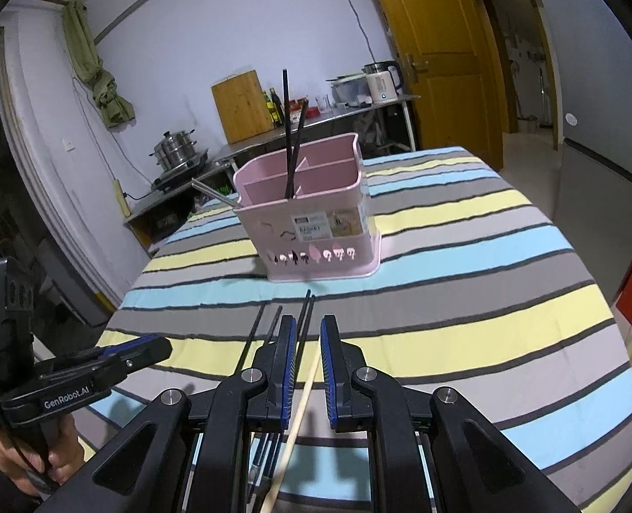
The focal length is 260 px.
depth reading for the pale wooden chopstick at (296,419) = 0.187 m
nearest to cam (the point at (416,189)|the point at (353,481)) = the point at (353,481)
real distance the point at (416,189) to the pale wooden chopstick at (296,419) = 0.375 m
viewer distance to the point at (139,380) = 0.258 m
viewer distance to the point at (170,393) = 0.063 m
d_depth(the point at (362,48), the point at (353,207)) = 1.117 m
